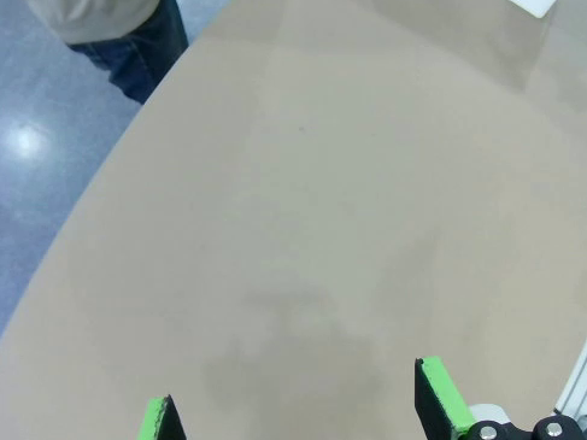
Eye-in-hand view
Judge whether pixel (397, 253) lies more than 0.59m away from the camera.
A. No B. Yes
A. No
